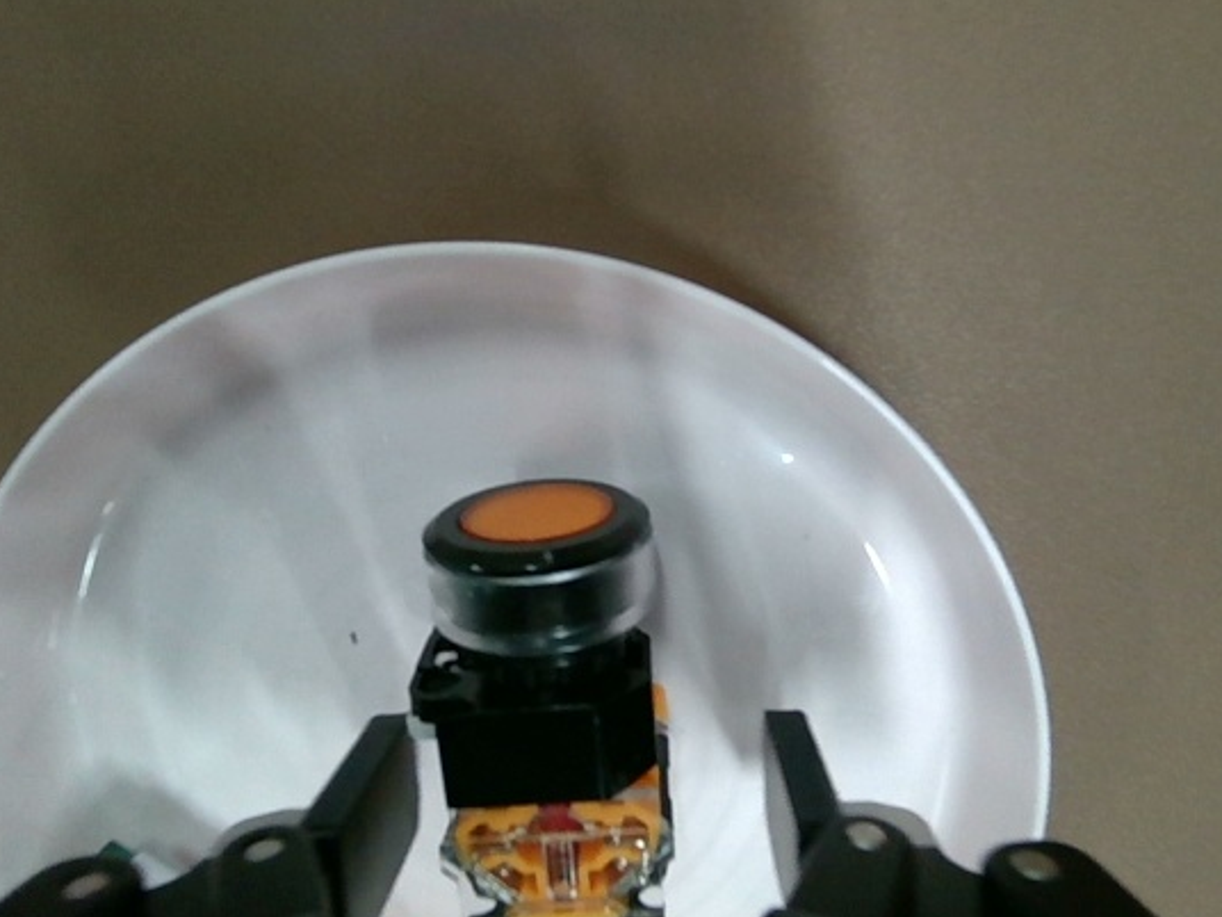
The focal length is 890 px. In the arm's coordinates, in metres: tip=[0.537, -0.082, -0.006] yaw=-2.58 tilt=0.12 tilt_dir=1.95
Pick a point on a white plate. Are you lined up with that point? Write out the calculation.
White plate: at (188, 612)
Spot straight below the gripper: (587, 749)
Gap right in the image ≈ -0.070 m
Gap up in the image ≈ 0.029 m
Image right, in the arm's axes = (cos(yaw), sin(yaw)) = (cos(-2.58), sin(-2.58)) = (-0.846, -0.533)
Image up, in the arm's axes = (-sin(yaw), cos(yaw)) = (0.533, -0.846)
Move = gap right × image right + gap up × image up = -0.070 × (-0.846, -0.533) + 0.029 × (0.533, -0.846) = (0.075, 0.013) m
Goal = tip + move = (0.537, -0.082) + (0.075, 0.013) = (0.612, -0.069) m
Length of the move = √(0.075² + 0.013²) = 0.076 m
Lined up (within 0.02 m)? 0.076 ≥ 0.02, so no
